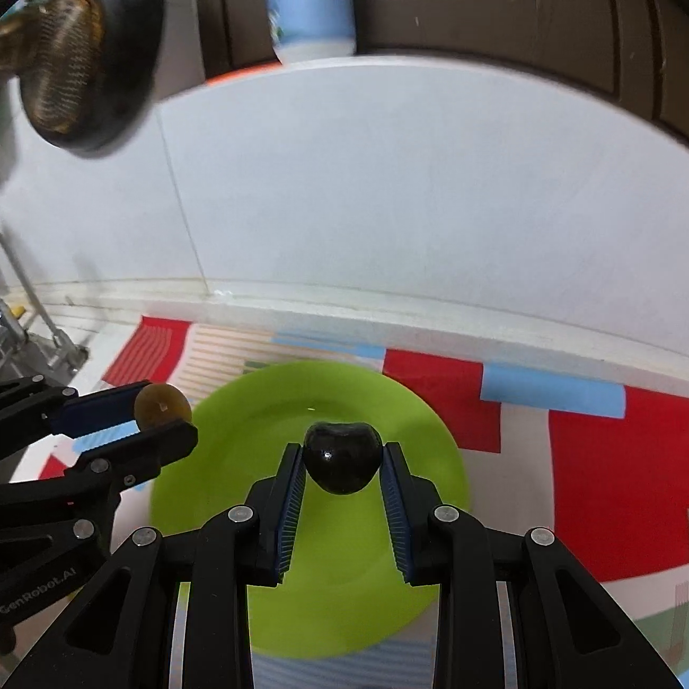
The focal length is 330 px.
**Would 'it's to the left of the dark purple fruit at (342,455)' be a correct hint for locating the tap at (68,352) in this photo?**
Yes.

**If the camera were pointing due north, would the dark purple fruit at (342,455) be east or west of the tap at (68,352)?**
East.

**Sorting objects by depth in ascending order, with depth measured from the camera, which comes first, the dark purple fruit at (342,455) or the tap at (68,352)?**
The dark purple fruit.

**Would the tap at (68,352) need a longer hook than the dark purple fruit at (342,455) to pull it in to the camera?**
Yes.

